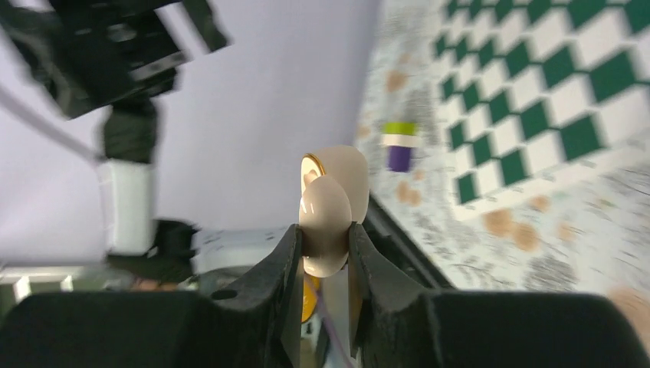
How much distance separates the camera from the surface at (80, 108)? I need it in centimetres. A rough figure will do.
24 cm
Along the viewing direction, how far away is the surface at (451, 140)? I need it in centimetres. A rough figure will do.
46 cm
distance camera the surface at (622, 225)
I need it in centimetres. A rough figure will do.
26 cm
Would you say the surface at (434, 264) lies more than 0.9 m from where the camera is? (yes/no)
no
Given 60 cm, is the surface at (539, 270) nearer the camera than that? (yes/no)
yes
